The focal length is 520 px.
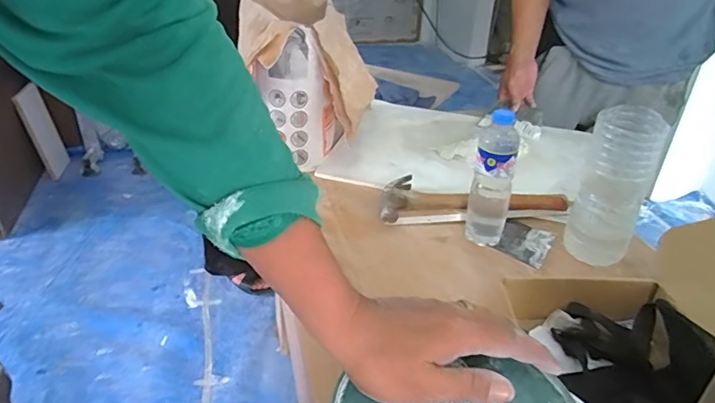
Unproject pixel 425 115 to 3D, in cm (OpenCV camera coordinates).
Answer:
(16.6, -20.9, 127.5)

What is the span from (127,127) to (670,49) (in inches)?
44.66

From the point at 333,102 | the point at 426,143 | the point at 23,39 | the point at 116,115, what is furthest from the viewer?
the point at 426,143

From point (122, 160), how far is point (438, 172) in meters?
1.693

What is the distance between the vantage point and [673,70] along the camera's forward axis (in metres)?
1.115

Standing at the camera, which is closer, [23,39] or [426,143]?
[23,39]

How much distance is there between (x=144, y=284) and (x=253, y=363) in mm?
512

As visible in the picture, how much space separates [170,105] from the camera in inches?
12.66

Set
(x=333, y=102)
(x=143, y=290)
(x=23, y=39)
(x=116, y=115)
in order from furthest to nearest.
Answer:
(x=143, y=290)
(x=333, y=102)
(x=116, y=115)
(x=23, y=39)

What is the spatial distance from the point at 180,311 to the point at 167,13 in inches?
54.61

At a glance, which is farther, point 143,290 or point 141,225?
point 141,225

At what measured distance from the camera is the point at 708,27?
3.561 ft

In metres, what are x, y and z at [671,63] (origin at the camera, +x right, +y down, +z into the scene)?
(0.662, -0.291, 1.106)

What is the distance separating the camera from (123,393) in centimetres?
131.5

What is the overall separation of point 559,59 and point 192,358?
1200mm

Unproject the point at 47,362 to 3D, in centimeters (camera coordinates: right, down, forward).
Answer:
(-83.1, 43.1, 140.6)

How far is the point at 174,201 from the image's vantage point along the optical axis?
6.891 ft

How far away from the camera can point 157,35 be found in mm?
321

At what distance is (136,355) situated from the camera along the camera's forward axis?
4.612 ft

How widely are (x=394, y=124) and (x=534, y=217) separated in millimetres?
457

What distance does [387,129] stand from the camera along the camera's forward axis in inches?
48.81

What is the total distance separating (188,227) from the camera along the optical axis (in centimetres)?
194.2

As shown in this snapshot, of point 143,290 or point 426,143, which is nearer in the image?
point 426,143
